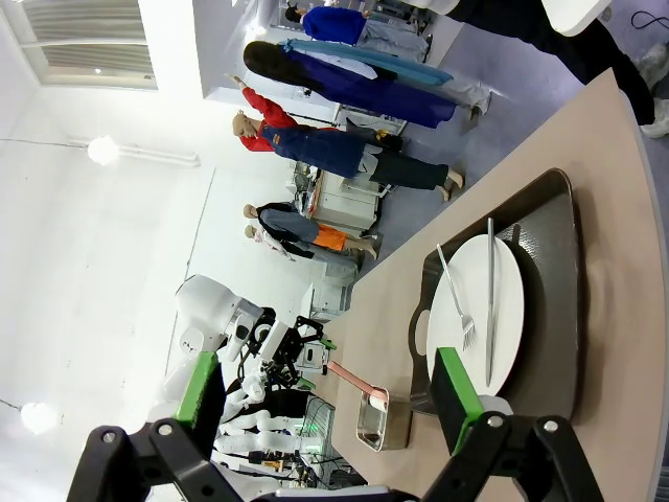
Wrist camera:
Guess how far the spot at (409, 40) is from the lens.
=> 2.9 metres
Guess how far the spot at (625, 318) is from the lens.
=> 0.3 metres
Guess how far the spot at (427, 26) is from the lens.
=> 3.1 metres
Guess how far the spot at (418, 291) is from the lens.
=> 0.8 metres
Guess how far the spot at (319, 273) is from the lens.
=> 5.5 metres
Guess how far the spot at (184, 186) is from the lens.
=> 4.9 metres
